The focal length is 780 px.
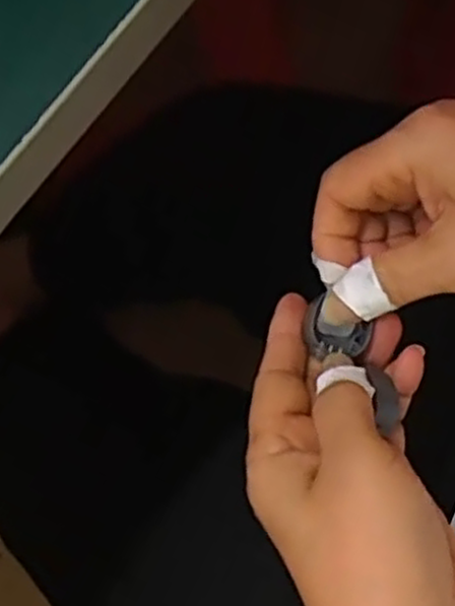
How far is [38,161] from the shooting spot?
0.232m

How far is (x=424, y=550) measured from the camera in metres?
0.237

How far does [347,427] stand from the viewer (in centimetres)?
26.0

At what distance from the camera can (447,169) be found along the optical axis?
261 millimetres

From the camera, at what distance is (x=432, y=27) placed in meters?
1.012

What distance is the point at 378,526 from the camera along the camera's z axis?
9.27 inches

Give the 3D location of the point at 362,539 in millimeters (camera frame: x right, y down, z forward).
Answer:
(42, 73, 236)

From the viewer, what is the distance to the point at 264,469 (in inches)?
10.61

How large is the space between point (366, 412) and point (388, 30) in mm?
891

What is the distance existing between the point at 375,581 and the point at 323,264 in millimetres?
125

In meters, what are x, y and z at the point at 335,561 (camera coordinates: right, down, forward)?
(0.034, 0.080, 0.238)

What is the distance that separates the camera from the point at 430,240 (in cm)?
27.2

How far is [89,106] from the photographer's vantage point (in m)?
0.234

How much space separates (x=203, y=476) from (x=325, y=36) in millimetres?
771

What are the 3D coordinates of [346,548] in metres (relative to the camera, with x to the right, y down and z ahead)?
(0.037, 0.076, 0.236)
